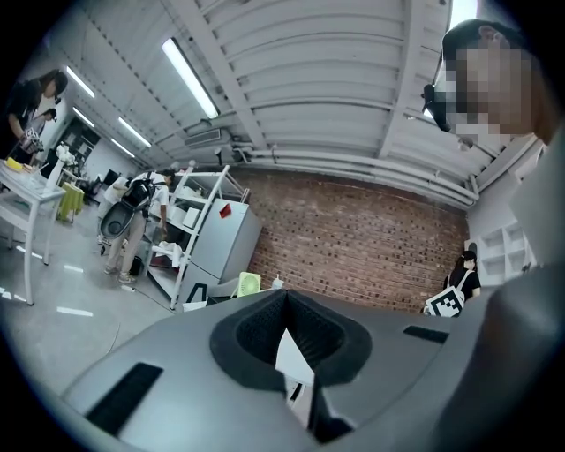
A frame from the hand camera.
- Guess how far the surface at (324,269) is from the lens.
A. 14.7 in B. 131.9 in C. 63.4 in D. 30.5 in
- C.
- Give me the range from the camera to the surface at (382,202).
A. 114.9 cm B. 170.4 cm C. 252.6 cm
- B.
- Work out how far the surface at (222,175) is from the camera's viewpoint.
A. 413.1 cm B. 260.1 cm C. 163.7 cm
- C.
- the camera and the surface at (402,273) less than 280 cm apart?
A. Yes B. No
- A.
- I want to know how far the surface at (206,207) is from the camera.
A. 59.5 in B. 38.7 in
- A.
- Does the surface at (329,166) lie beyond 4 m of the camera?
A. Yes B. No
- B.
